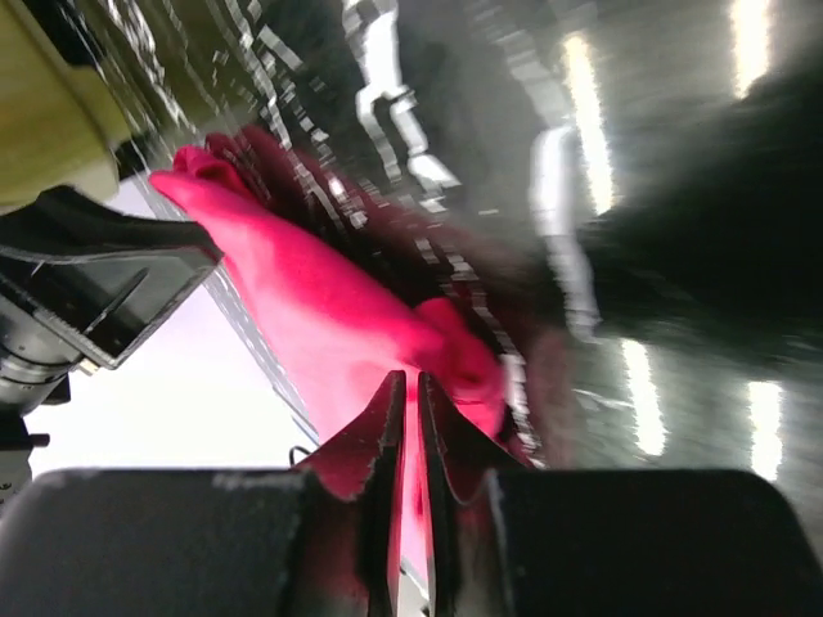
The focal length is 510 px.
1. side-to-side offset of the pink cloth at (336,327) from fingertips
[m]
0.025 metres left, approximately.
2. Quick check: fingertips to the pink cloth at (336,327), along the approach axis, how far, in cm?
2.4 centimetres or so.
